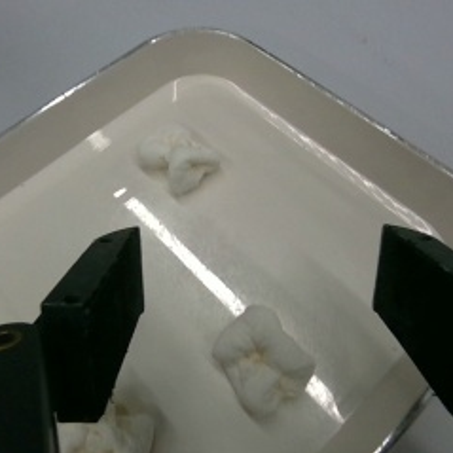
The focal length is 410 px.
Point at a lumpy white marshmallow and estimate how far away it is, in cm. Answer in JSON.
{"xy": [268, 366], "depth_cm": 10.8}
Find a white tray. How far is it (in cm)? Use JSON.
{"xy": [266, 241], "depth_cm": 13.6}
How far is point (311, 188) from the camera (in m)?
0.14
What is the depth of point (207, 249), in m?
0.14
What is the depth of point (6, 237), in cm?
14.4
